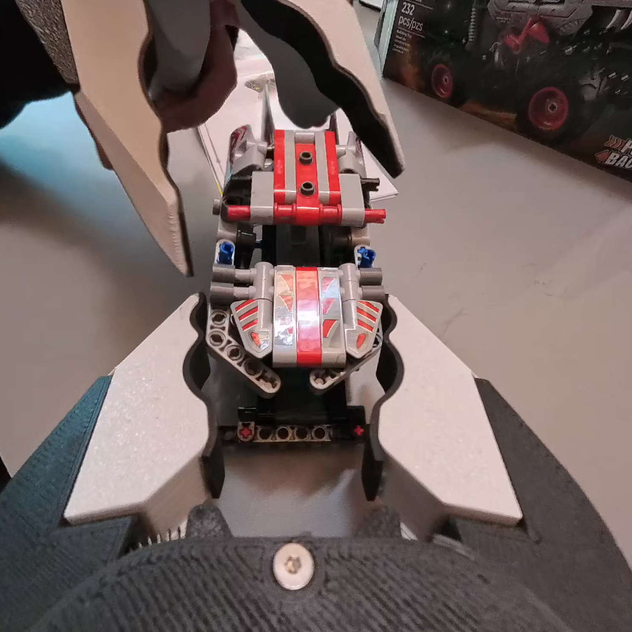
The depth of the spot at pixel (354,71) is 14.0 cm.
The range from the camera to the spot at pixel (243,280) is 12.3 cm.
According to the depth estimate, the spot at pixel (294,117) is 18.4 cm from the camera.
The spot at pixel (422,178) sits 28.5 cm from the camera.
